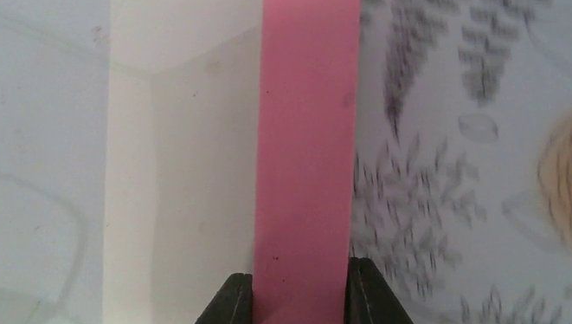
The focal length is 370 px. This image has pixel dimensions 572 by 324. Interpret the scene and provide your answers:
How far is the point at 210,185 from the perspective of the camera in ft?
0.345

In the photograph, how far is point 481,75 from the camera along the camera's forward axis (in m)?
0.094

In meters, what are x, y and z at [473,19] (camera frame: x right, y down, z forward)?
(0.047, -0.036, 0.094)

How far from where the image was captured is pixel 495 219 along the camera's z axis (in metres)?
0.095

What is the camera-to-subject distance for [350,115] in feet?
0.265

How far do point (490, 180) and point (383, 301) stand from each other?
0.046 metres

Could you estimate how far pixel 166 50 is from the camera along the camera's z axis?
0.350 feet

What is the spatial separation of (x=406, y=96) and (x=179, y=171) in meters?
0.066

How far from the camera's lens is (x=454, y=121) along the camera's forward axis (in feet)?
0.314

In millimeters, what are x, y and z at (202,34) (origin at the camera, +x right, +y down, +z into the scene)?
(-24, -36, 105)

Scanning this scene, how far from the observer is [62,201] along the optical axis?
0.374ft

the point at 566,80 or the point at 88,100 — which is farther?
the point at 88,100

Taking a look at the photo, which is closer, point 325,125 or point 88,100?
point 325,125

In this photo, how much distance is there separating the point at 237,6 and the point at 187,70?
0.023 m

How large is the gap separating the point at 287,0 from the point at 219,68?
0.031 metres

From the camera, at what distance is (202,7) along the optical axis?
0.343ft

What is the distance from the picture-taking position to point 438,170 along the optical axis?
0.097 m

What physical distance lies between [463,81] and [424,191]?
0.097 ft

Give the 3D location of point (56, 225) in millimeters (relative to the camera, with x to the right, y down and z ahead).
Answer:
(-73, 20, 115)

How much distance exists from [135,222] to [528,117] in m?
0.110

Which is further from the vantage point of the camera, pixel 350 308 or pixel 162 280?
pixel 162 280
